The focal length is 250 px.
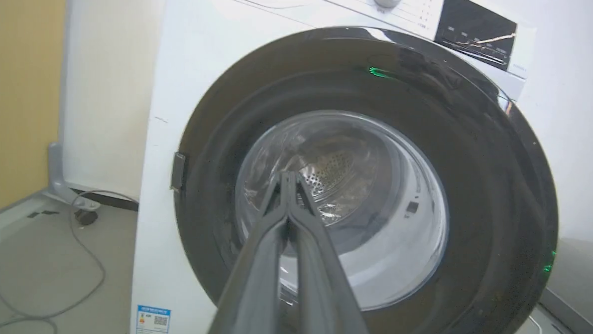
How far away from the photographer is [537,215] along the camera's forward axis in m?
0.242

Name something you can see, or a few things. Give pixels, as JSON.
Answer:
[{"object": "perforated drum", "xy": [330, 175]}]

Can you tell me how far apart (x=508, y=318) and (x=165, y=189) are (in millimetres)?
501

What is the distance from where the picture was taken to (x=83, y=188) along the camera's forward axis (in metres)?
0.926

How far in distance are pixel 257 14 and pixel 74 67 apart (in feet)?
2.786

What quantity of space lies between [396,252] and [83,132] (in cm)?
109.5

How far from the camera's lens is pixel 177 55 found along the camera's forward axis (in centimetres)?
34.2

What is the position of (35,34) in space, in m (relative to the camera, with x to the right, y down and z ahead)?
(-0.752, -0.383, 0.639)

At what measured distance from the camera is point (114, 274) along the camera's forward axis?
26.96 inches

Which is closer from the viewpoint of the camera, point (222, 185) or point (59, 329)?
point (222, 185)

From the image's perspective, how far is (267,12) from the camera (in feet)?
1.103

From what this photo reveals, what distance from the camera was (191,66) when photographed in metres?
0.348

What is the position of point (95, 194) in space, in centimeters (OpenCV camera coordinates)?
(-79.4, 11.0, 93.5)

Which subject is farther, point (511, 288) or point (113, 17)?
point (113, 17)

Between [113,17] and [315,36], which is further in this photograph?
[113,17]

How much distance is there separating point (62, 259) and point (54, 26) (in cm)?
70.9

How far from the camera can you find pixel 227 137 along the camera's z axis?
1.189 ft

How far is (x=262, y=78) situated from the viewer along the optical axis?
315 mm
